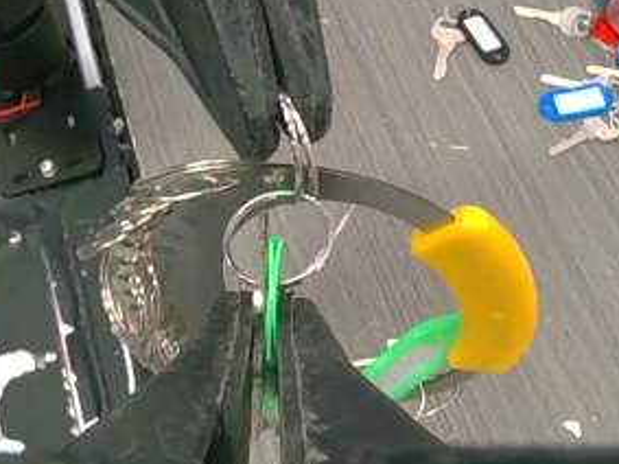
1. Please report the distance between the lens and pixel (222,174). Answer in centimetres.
That's 14.6 cm.
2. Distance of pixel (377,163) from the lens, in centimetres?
That's 54.8 cm.
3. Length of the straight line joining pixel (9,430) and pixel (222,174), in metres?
Straight line: 0.385 m.
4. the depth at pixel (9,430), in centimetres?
Roughly 47.8 cm from the viewpoint.
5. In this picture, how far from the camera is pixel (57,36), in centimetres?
The depth is 55.4 cm.
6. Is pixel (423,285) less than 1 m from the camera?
yes
